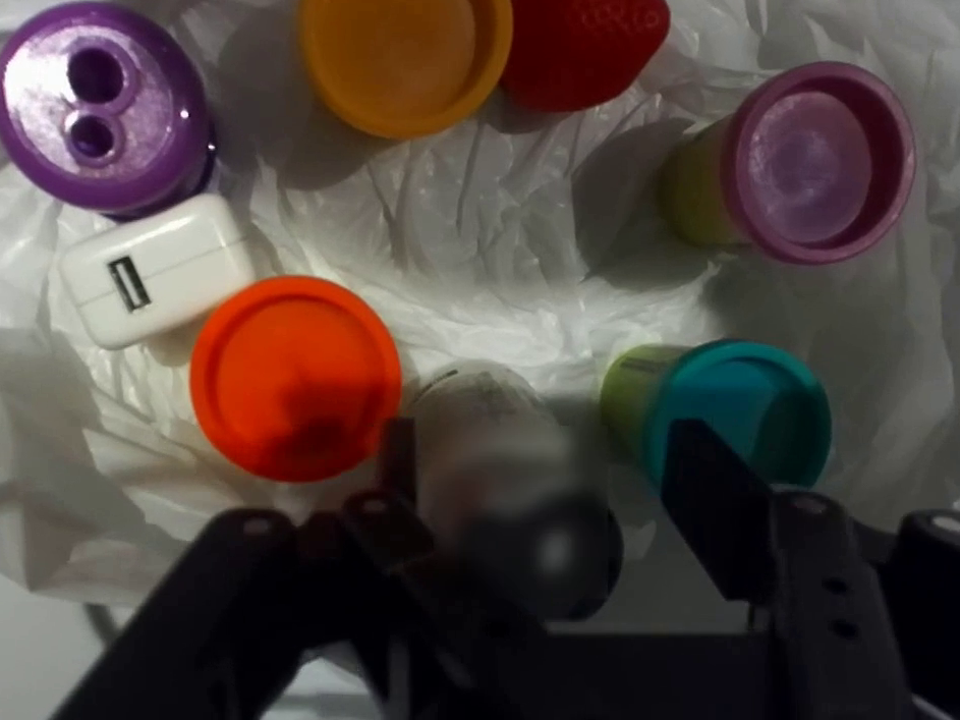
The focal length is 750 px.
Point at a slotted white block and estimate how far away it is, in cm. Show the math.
Pixel: (168, 271)
Edges: (74, 306), (244, 239)
Apparent size = √((244 − 74)² + (306 − 239)²) = 183 px
True size ≈ 4.4 cm
Distance from the camera = focal length × true size ÷ apparent size = 750 × 4.4 ÷ 183 = 18.0 cm
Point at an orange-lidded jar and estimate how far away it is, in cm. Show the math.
Pixel: (406, 49)
Edges: (303, 63), (506, 63)
Apparent size = 506 − 303 = 203 px
True size ≈ 4.8 cm
Distance from the camera = focal length × true size ÷ apparent size = 750 × 4.8 ÷ 203 = 17.7 cm
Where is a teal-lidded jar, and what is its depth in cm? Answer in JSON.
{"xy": [748, 384], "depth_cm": 20.0}
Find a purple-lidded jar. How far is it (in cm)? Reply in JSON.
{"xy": [817, 159], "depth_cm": 19.6}
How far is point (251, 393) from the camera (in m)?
0.184
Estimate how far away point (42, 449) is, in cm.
17.5
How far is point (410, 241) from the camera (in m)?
0.232
